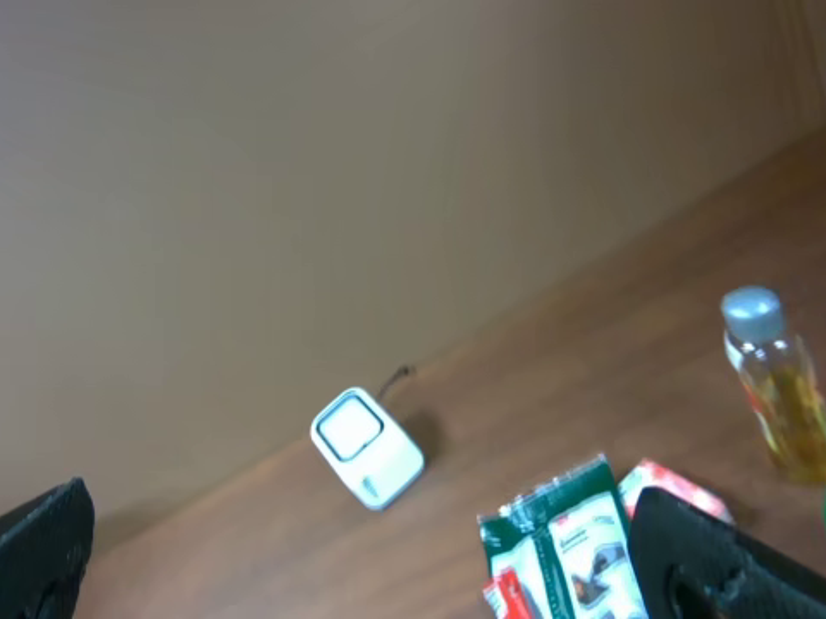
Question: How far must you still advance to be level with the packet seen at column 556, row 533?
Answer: It's 28.1 centimeters.

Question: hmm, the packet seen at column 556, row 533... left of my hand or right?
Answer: Going by the photo, right.

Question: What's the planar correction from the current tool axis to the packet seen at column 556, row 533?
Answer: The gripper should go 16.5 centimeters to the right and 30.2 centimeters down.

